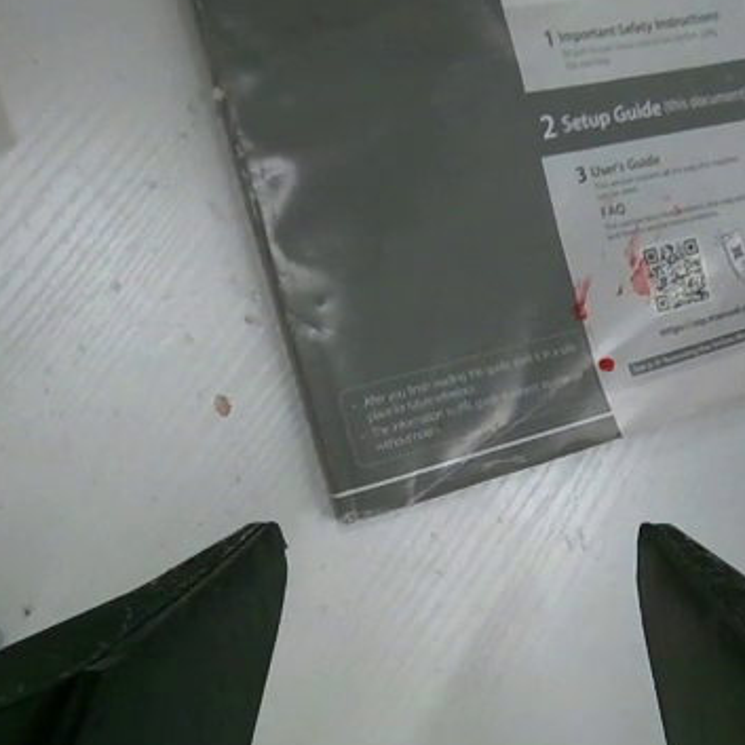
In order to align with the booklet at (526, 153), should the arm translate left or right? Right
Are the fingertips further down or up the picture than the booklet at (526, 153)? Down
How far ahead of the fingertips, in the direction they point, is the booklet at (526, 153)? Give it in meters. About 0.138 m
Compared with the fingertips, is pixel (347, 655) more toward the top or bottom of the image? Bottom
